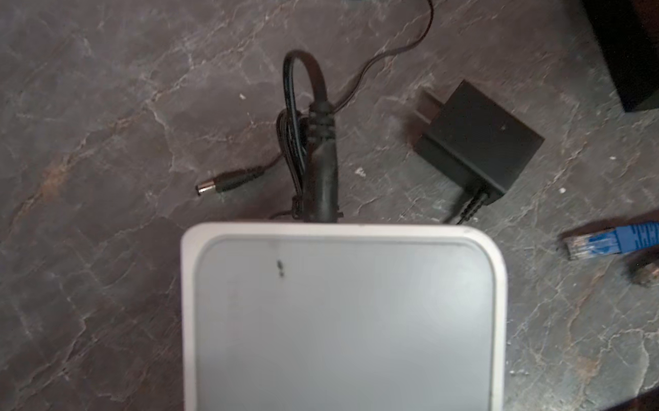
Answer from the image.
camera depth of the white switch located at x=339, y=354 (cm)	7
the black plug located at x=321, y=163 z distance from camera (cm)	8
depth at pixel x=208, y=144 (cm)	20
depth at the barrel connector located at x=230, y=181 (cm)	18
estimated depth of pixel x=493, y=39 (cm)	22
